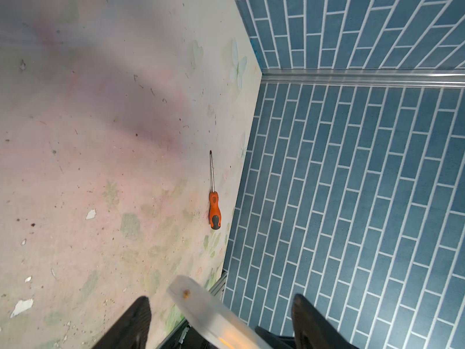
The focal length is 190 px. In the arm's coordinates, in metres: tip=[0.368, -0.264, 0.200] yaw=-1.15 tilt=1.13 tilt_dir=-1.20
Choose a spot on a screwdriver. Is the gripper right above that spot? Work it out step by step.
Screwdriver: at (215, 217)
Going straight down, the gripper lands at: (11, 208)
Error right in the picture ≈ 0.324 m
Error up in the picture ≈ -0.218 m
Picture right, in the arm's axes = (cos(yaw), sin(yaw)) = (cos(-1.15), sin(-1.15)) = (0.408, -0.913)
Picture up, in the arm's axes = (-sin(yaw), cos(yaw)) = (0.913, 0.408)
Move = error right · picture right + error up · picture up = 0.324 · (0.408, -0.913) + (-0.218) · (0.913, 0.408) = (-0.067, -0.385) m
New position = tip + move = (0.368, -0.264) + (-0.067, -0.385) = (0.301, -0.649) m
Length of the move = √((-0.067)² + (-0.385)²) = 0.391 m
Lined up (within 0.02 m)? 0.391 ≥ 0.02, so no
